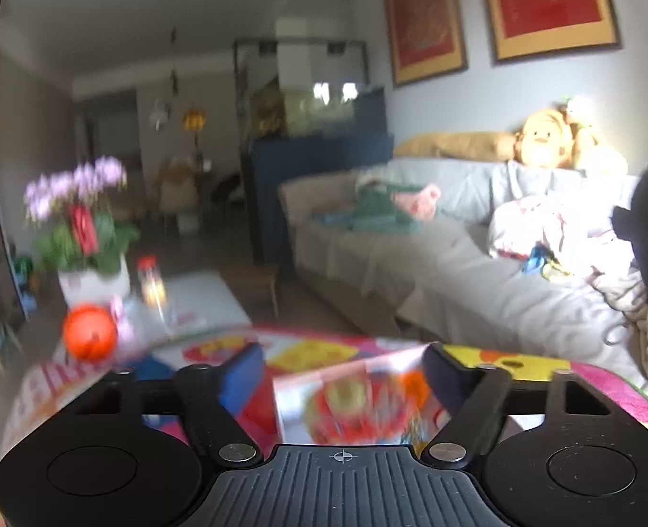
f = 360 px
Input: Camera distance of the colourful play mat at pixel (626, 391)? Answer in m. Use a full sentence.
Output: The colourful play mat at pixel (626, 391) is at a depth of 0.301 m.
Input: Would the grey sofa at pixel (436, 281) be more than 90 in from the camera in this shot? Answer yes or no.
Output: no
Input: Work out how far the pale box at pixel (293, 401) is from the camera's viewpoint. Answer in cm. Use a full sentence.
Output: Looking through the camera, the pale box at pixel (293, 401) is about 34.7 cm away.
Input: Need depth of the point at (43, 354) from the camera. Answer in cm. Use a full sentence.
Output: The camera is separated from the point at (43, 354) by 152.1 cm.
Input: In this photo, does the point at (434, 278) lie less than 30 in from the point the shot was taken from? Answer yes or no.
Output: no
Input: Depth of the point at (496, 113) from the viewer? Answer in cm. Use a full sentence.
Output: The point at (496, 113) sits 149.6 cm from the camera.
